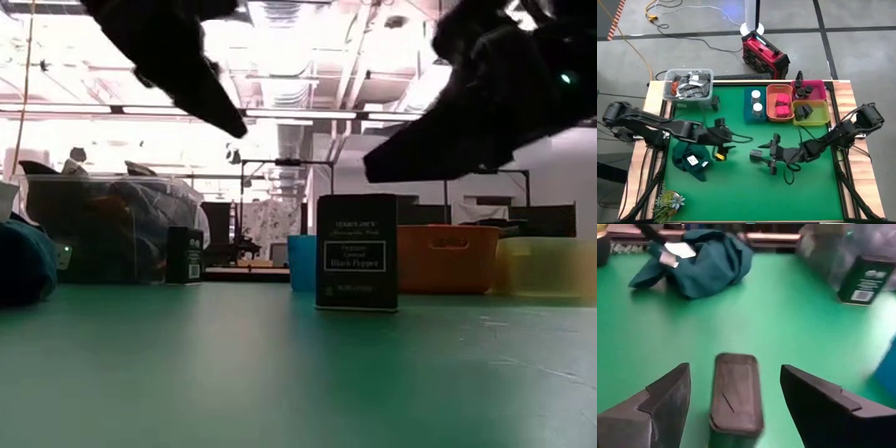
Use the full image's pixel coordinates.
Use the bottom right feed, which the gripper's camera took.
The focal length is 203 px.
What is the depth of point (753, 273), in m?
0.45
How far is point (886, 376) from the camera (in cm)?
23.1
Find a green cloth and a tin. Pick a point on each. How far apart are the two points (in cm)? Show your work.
Green cloth: at (697, 255), depth ~ 37.6 cm
Tin: at (734, 392), depth ~ 12.5 cm
Difference across the image ~ 19.3 cm
Depth difference = 37.6 - 12.5 = 25.1 cm
Straight-line distance = sqrt(difference across the image**2 + depth difference**2) = sqrt(19.3**2 + 25.1**2) = 31.7 cm
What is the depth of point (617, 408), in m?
0.06
